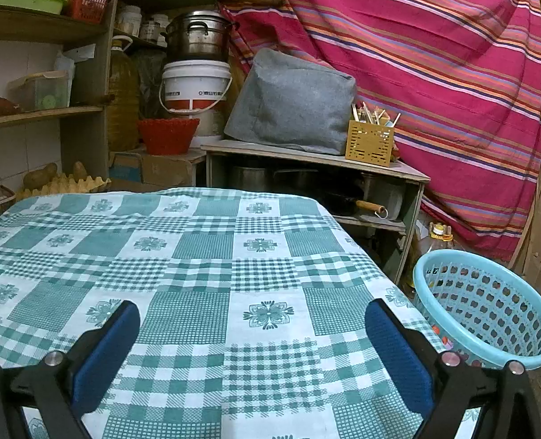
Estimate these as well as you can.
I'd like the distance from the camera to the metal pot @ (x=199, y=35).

89.9 centimetres

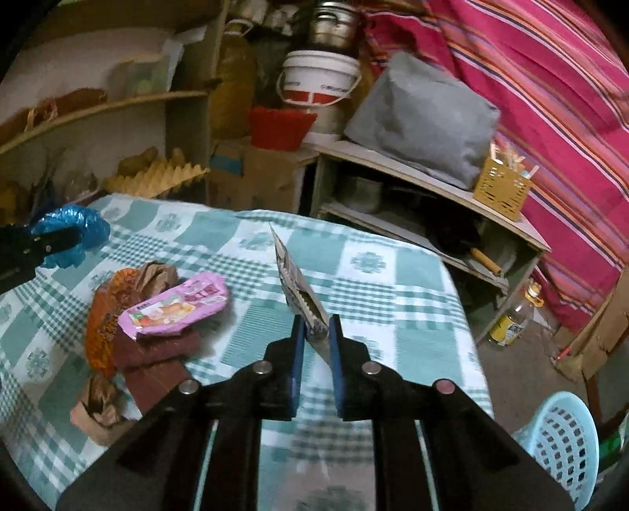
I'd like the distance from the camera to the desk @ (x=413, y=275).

32.8 centimetres

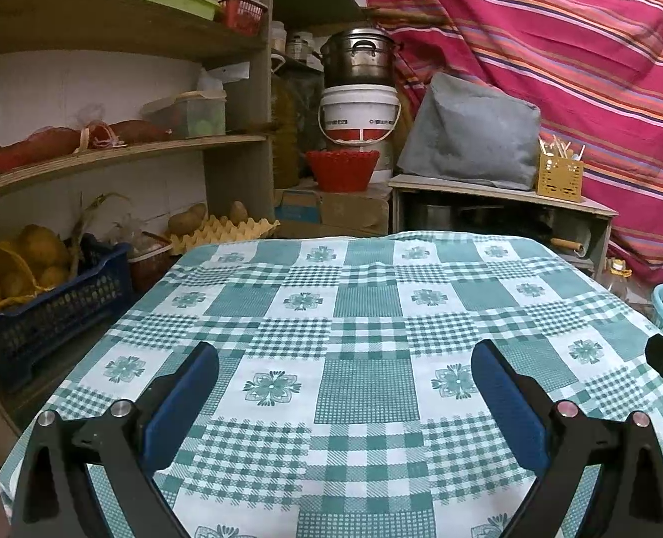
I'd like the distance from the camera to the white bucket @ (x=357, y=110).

98.5 centimetres

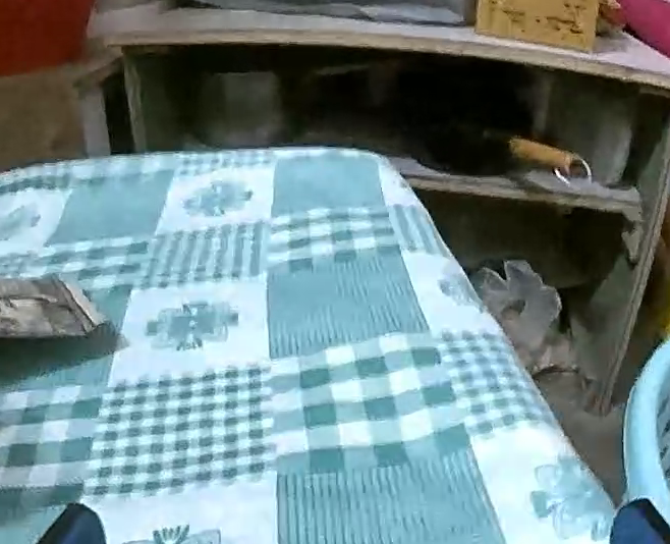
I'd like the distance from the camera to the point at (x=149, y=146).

86.6 centimetres

